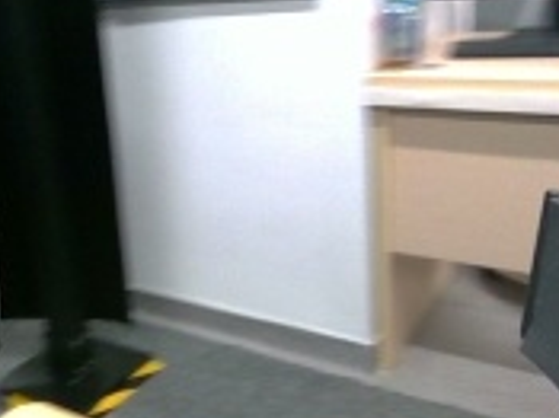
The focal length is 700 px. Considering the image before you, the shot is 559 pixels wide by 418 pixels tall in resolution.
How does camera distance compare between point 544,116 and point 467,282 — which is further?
point 467,282

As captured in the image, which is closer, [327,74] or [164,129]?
[327,74]

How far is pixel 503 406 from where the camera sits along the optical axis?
5.369 feet

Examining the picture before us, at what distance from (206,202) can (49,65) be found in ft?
1.77

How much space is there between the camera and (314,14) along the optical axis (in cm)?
150.8

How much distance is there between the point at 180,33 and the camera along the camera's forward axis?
166.4 centimetres

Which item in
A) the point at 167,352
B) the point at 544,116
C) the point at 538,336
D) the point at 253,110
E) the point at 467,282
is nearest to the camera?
the point at 538,336

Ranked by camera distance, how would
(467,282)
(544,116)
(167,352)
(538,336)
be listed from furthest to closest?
(467,282) > (167,352) > (544,116) > (538,336)

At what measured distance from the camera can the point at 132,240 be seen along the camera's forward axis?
1.99 metres

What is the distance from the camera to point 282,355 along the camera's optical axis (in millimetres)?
1868

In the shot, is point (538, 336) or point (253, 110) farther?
point (253, 110)

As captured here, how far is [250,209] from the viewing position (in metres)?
1.77

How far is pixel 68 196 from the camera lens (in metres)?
1.66

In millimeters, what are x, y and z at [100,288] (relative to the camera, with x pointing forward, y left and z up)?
(1756, 462, -205)

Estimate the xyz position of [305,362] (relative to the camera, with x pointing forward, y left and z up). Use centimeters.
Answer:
(183.3, -6.1, -39.6)

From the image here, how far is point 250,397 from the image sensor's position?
171.0 cm

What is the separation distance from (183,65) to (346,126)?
17.13 inches

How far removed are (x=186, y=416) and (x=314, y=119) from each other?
2.494 ft

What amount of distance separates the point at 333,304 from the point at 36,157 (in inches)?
32.00

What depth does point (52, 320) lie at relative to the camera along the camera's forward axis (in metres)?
1.72

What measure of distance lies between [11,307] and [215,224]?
0.58 meters

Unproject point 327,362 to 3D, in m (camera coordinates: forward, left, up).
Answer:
(1.828, -0.118, -0.394)

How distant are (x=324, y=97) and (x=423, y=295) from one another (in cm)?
68.8
